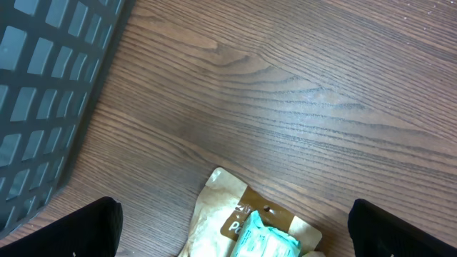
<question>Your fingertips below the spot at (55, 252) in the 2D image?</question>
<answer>No.</answer>
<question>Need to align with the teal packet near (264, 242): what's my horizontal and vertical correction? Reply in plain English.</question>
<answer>Needs 0.037 metres right and 0.146 metres down to point at the teal packet near (264, 242).</answer>
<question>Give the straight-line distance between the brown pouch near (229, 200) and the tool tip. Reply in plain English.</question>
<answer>The fingertips are 0.175 metres from the brown pouch near (229, 200).</answer>
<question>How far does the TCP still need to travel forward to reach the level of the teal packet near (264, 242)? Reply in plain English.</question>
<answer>0.099 metres more.</answer>
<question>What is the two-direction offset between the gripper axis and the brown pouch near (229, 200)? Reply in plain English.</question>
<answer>To line the gripper up with the brown pouch near (229, 200) in its own frame, it should move 0.001 metres left and 0.117 metres down.</answer>
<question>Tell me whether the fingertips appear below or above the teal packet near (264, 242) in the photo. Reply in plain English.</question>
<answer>The fingertips appear above the teal packet near (264, 242) in the photo.</answer>
